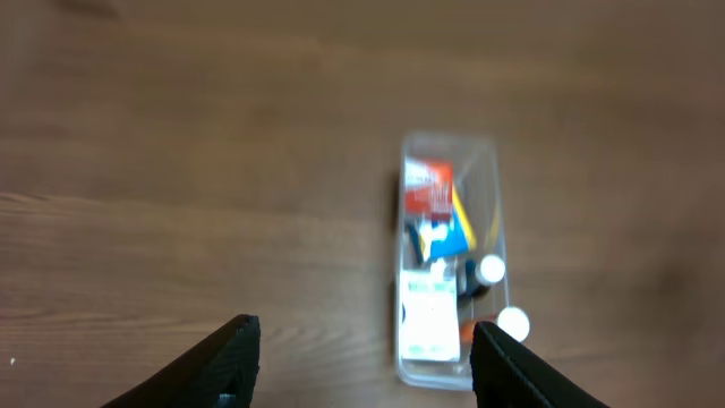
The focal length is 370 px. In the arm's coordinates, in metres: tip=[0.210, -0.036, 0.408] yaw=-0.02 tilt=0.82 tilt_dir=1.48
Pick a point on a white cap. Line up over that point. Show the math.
White cap: at (512, 321)
Spot straight below the gripper: (338, 343)
Gap right in the picture ≈ 0.176 m
Gap up in the picture ≈ 0.023 m
Picture right, in the arm's axes = (cos(yaw), sin(yaw)) = (cos(-0.02), sin(-0.02)) = (1.000, -0.020)
Picture up, in the arm's axes = (-sin(yaw), cos(yaw)) = (0.020, 1.000)
Move = gap right × picture right + gap up × picture up = 0.176 × (1.000, -0.020) + 0.023 × (0.020, 1.000) = (0.176, 0.019) m
Goal = tip + move = (0.210, -0.036) + (0.176, 0.019) = (0.386, -0.017) m
Length of the move = √(0.176² + 0.019²) = 0.177 m
Already lined up (within 0.02 m)? 0.177 ≥ 0.02, so no
